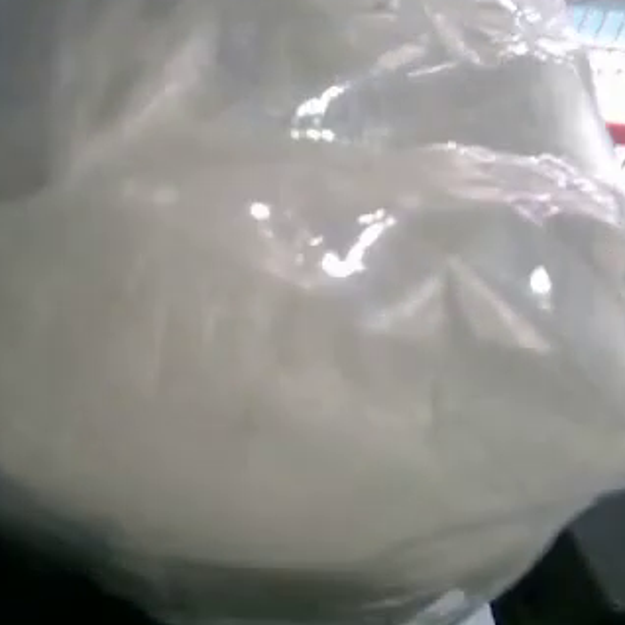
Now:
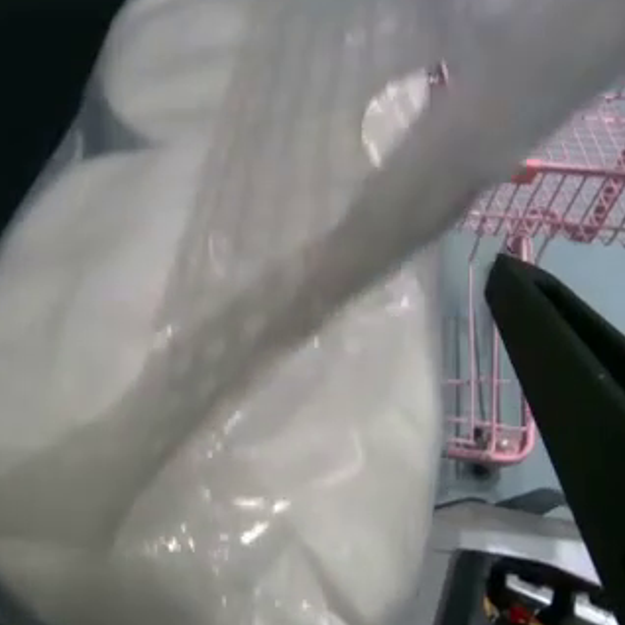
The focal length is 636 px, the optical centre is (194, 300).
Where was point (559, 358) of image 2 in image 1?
on the gripper
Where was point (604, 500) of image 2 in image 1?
on the gripper
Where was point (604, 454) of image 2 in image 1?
on the gripper
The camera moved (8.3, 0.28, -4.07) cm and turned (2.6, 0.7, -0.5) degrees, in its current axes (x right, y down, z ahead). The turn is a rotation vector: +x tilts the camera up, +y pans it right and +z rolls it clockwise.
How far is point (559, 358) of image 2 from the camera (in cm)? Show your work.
In image 1: it moves with the camera, so can't triangulate
Depth ~ 10.0 cm
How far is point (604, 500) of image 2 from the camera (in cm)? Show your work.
In image 1: it moves with the camera, so can't triangulate
Depth ~ 8.8 cm
